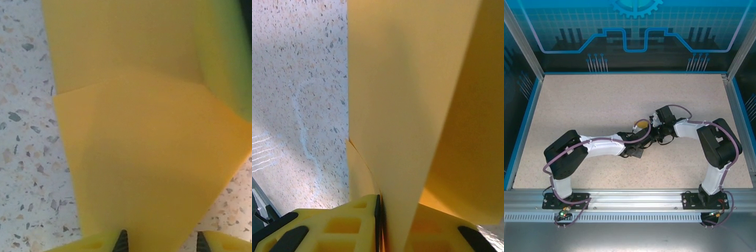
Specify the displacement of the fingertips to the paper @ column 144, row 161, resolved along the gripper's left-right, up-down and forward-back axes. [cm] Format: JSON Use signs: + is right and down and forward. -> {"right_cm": -0.7, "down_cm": -1.9, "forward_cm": 2.0}
